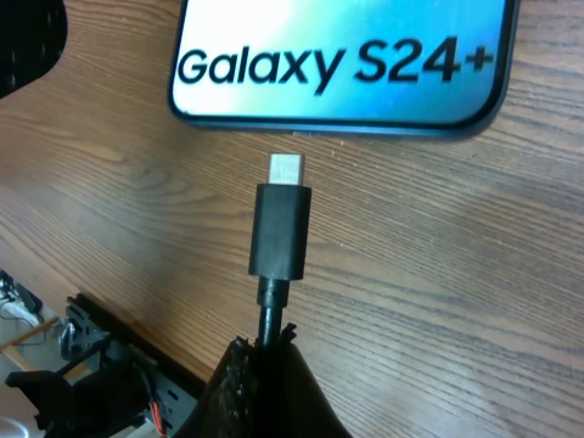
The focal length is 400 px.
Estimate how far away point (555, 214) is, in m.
0.240
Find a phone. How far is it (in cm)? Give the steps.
Position in the image: (305, 66)
Edges: (173, 68), (509, 68)
Apparent size = 509 - 173 = 336 px
True size ≈ 7.5 cm
Depth = focal length × true size / apparent size = 400 × 7.5 / 336 = 8.9 cm
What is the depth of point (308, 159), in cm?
32.2
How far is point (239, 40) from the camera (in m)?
0.093
